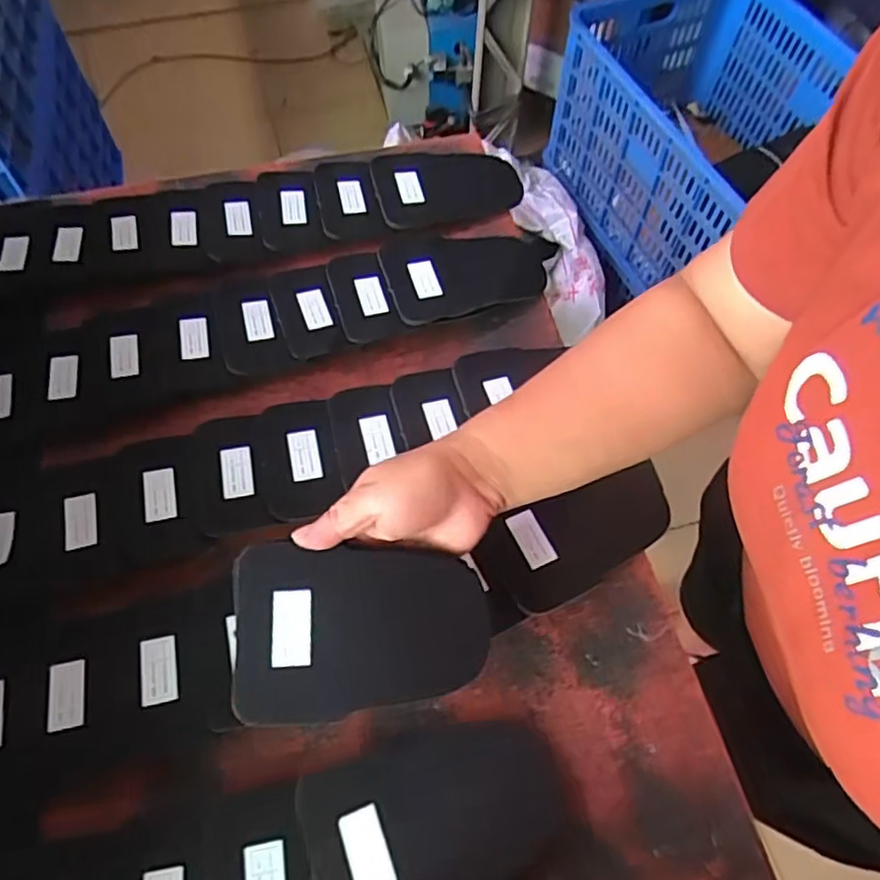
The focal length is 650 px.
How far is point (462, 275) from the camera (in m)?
0.575
